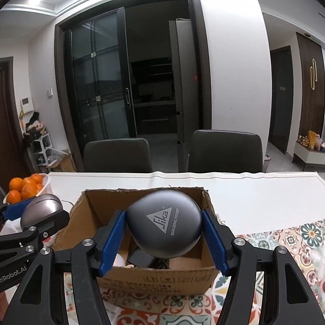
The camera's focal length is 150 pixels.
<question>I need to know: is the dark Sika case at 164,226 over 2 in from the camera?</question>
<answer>yes</answer>
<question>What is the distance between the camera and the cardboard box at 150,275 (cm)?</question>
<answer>13.8 cm</answer>
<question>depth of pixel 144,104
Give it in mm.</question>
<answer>3097 mm</answer>
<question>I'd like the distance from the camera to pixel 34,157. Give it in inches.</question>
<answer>57.8 in</answer>
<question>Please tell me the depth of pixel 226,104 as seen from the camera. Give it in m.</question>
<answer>1.175 m</answer>
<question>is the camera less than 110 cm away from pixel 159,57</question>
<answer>no</answer>
